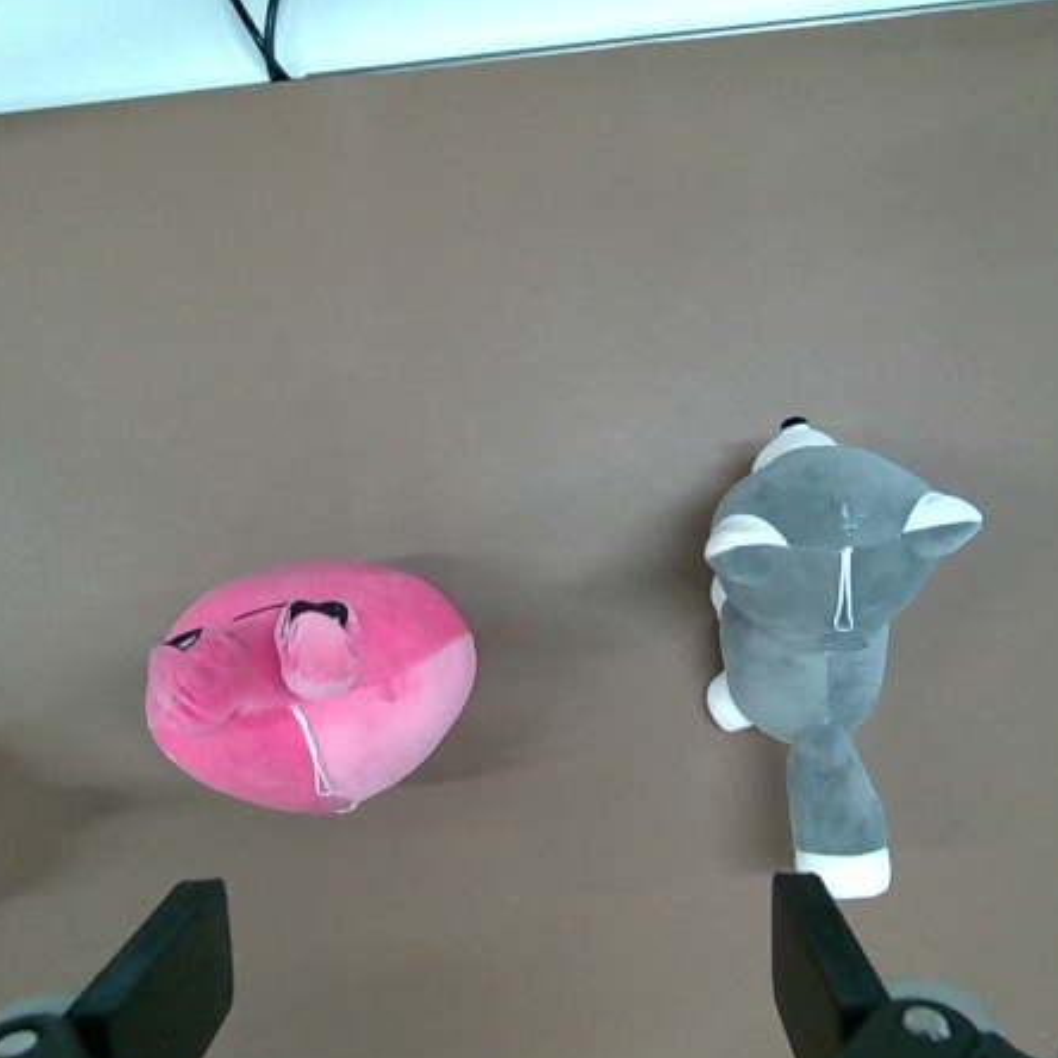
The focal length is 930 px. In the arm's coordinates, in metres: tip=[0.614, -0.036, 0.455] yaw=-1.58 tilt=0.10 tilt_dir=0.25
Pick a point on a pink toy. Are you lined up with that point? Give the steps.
Pink toy: pixel (310, 682)
Spot straight below the gripper: (559, 633)
Offset right in the image: about -0.113 m
Offset up in the image: about -0.003 m
Image right, in the arm's axes = (cos(yaw), sin(yaw)) = (cos(-1.58), sin(-1.58)) = (-0.009, -1.000)
Image up, in the arm's axes = (-sin(yaw), cos(yaw)) = (1.000, -0.009)
Move = offset right * image right + offset up * image up = -0.113 * (-0.009, -1.000) + (-0.003) * (1.000, -0.009) = (-0.002, 0.113) m
Target = tip + move = (0.614, -0.036) + (-0.002, 0.113) = (0.612, 0.077) m
Distance to move = sqrt((-0.002)^2 + 0.113^2) = 0.113 m
Lined up (within 0.02 m)? 0.113 >= 0.02, so no
